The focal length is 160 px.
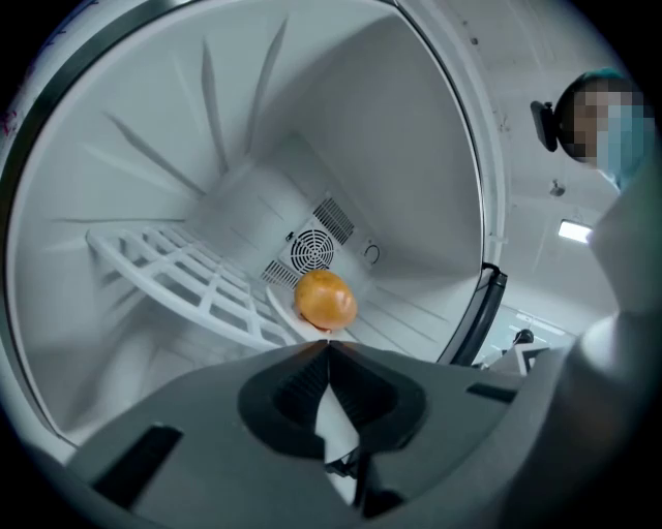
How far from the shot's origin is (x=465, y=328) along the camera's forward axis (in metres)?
0.201

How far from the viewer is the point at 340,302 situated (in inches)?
6.31

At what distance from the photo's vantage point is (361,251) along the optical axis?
1.076 feet

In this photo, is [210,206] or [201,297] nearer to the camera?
[201,297]

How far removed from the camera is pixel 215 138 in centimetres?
8.0

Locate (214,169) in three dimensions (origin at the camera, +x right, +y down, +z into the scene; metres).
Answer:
(-0.117, -0.097, 0.123)

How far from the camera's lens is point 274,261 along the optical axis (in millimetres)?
242

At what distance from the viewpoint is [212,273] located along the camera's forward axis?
0.358ft

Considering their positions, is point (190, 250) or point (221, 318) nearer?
point (221, 318)

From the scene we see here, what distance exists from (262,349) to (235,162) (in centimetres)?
20.5

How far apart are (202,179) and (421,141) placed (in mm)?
222

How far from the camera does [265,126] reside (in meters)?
0.131

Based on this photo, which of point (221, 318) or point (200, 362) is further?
point (200, 362)

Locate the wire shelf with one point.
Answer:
(175, 272)

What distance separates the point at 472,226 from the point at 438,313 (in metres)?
0.153

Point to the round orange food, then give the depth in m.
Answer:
(325,299), 0.158 m

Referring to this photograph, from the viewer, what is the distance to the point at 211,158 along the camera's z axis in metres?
0.099

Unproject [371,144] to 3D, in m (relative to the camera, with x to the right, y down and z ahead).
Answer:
(0.052, -0.150, 0.162)

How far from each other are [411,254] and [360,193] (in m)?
0.164

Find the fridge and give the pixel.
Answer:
(259, 124)
